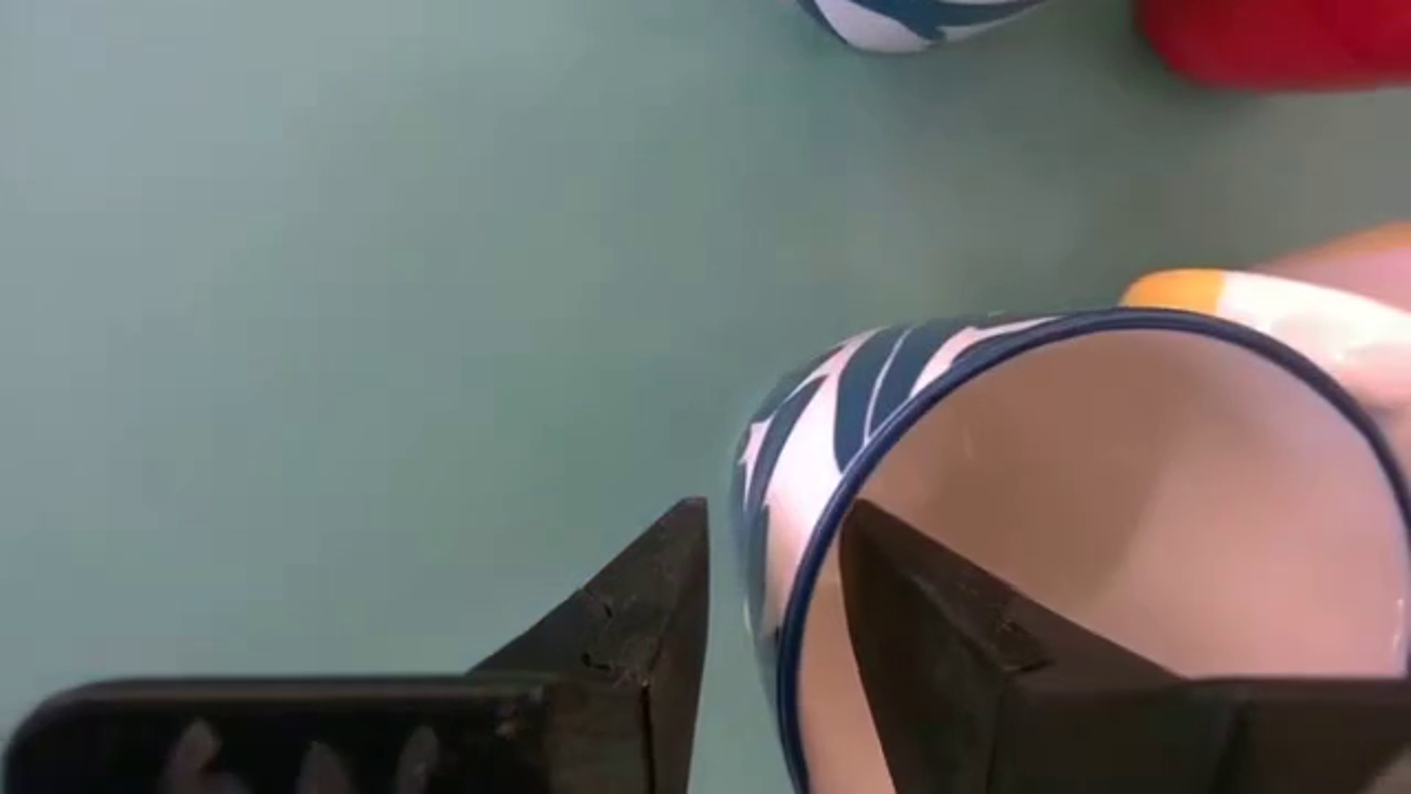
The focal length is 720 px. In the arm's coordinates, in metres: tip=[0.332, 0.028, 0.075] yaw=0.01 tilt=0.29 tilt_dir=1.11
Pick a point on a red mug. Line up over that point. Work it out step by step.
Red mug: at (1262, 45)
Spot straight below the gripper: (710, 448)
Offset right in the image ≈ 0.116 m
Offset up in the image ≈ 0.092 m
Image right, in the arm's axes = (cos(yaw), sin(yaw)) = (cos(0.01), sin(0.01)) = (1.000, 0.010)
Image up, in the arm's axes = (-sin(yaw), cos(yaw)) = (-0.010, 1.000)
Move = offset right * image right + offset up * image up = 0.116 * (1.000, 0.010) + 0.092 * (-0.010, 1.000) = (0.115, 0.093) m
Goal = tip + move = (0.332, 0.028) + (0.115, 0.093) = (0.447, 0.121) m
Length of the move = sqrt(0.115^2 + 0.093^2) = 0.148 m
Lined up before the move (within 0.02 m)? 0.148 >= 0.02, so no
